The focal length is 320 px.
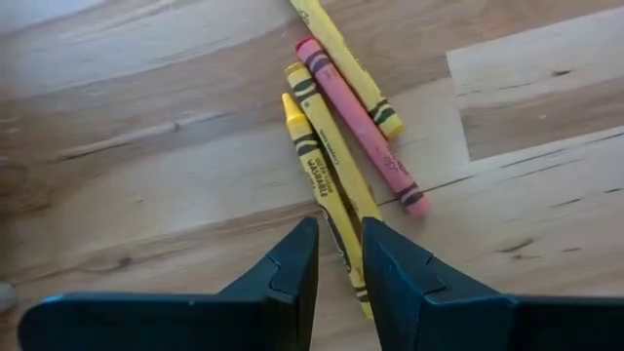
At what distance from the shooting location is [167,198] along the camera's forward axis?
128mm

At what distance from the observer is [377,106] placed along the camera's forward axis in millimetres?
117

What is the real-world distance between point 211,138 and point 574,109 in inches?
5.59

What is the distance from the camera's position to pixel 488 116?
0.398ft

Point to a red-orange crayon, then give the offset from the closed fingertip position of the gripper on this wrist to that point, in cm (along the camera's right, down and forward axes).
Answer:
(358,133), offset (0.6, -3.6, 0.9)

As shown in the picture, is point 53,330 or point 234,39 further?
point 234,39

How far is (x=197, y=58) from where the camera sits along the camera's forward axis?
0.13 m

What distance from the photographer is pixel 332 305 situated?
0.415 ft

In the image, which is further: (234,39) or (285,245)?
(234,39)

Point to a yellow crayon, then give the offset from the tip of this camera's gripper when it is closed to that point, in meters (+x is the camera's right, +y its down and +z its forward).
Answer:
[320,178], offset (-0.008, -0.019, 0.009)

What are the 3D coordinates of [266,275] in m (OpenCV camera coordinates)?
(-0.010, 0.020, 0.065)

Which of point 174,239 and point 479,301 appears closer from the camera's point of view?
point 479,301

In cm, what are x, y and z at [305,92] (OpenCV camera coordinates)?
(-0.3, -3.2, 11.9)

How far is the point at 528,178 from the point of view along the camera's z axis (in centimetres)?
12.1

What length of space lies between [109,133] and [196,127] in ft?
0.12

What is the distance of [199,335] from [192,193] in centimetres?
10.0

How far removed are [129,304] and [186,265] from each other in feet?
0.34

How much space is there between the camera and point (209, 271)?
0.13 meters

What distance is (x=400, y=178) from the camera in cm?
11.9
